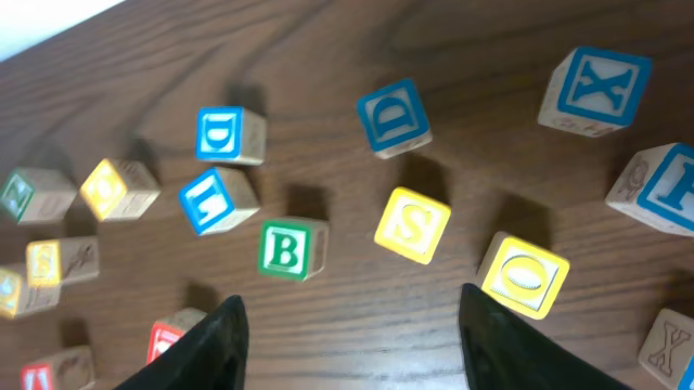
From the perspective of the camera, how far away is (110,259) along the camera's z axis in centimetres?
26.6

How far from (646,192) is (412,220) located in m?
0.098

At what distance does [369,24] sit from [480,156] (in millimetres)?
104

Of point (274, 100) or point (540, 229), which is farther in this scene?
point (274, 100)

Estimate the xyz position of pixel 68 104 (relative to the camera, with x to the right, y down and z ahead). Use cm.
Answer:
(-22.3, -7.2, 28.3)

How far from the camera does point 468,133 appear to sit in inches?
7.73

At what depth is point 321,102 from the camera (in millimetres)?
221

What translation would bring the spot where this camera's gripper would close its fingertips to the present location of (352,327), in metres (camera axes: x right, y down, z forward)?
(0.006, 0.047, 0.118)

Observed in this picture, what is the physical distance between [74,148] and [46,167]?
0.034m

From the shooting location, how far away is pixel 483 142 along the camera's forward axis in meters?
0.194

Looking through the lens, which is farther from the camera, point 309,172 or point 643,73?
point 309,172

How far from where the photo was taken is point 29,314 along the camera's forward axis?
0.949 feet

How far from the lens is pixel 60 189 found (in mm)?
267

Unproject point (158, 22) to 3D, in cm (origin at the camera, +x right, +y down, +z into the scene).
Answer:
(-13.7, -12.7, 25.9)

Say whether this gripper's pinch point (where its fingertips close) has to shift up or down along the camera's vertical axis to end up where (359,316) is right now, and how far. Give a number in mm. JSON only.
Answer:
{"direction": "down", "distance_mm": 40}

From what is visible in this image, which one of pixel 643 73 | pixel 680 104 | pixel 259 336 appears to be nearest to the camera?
pixel 643 73

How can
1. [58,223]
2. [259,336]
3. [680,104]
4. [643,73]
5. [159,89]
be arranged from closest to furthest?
[643,73] → [680,104] → [259,336] → [159,89] → [58,223]

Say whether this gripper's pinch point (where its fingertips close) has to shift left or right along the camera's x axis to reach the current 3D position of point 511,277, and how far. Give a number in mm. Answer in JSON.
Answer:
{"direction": "right", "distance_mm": 77}

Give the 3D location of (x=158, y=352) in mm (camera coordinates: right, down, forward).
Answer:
(-114, 99, 216)

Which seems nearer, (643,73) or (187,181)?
(643,73)

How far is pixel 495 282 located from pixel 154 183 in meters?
0.231

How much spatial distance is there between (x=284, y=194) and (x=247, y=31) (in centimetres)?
11.4

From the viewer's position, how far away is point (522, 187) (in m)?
0.188

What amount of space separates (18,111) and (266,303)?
277mm

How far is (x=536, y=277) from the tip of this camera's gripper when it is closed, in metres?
0.108

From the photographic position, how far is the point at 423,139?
187 millimetres

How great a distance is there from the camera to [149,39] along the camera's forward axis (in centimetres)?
26.1
